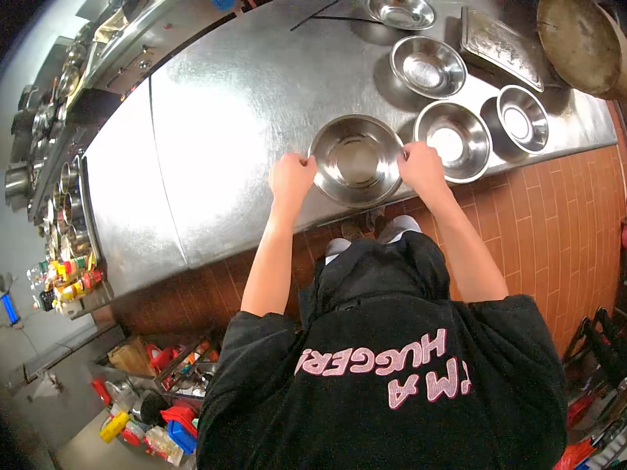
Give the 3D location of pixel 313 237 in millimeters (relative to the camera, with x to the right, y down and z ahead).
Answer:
(2, 17, 1451)

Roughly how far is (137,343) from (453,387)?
2603mm

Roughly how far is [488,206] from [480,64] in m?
1.05

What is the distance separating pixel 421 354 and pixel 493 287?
178 millimetres

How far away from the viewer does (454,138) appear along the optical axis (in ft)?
1.61

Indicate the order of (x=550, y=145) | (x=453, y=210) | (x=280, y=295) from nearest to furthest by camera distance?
1. (x=453, y=210)
2. (x=280, y=295)
3. (x=550, y=145)

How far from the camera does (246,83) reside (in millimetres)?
560

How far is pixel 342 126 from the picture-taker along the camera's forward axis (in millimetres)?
452

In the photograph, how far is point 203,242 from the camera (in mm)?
654

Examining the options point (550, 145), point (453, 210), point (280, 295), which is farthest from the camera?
point (550, 145)

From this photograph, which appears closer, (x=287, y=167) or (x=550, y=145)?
(x=287, y=167)

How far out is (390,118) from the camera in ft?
1.68

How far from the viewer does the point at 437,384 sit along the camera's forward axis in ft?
0.61

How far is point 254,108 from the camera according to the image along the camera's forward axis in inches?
22.35

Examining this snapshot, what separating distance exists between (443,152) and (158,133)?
2.815ft

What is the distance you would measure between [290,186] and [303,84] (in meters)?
0.33

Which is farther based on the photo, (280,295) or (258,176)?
(258,176)

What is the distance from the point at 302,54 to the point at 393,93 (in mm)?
271

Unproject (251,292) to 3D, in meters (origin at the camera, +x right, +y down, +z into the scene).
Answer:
(-0.105, 0.096, 0.389)

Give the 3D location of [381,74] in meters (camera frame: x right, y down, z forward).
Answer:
(0.169, -0.423, 0.510)

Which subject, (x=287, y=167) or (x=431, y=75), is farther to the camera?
(x=431, y=75)

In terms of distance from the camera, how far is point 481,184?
119.2cm

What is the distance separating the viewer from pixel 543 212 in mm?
1084
